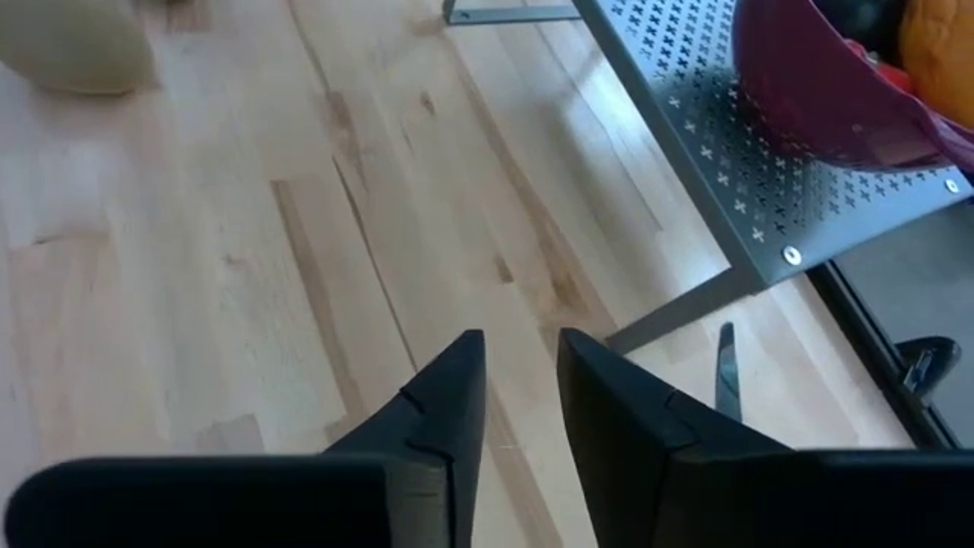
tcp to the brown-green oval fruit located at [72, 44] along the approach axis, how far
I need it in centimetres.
Projected onto the approach axis, the distance from the fingertips to the brown-green oval fruit located at [72, 44] comes to 19.8 centimetres.
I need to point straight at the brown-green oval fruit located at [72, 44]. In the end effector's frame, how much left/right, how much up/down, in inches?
The sideways and vertical offset from the gripper's axis to the brown-green oval fruit located at [72, 44] is 9.3 inches to the left and 3.0 inches up.
